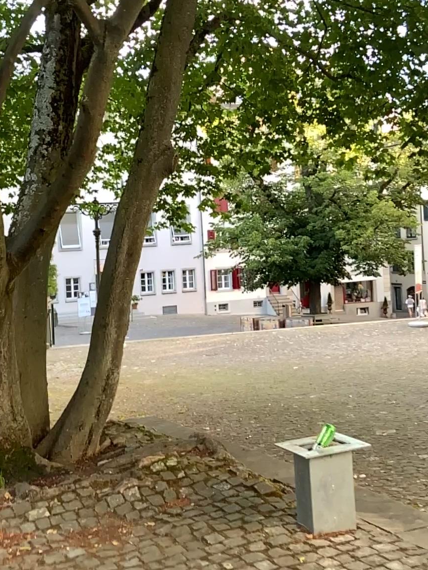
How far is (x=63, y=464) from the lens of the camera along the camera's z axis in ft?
16.2

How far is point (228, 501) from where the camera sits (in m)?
4.34

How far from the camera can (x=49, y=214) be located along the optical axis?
175 inches

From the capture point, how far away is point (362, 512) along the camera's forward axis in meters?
4.26

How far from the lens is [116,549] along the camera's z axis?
12.4 feet

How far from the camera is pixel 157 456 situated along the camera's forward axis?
507cm

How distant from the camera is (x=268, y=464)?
4959mm

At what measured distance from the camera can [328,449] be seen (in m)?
4.04

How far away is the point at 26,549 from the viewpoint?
12.5 ft
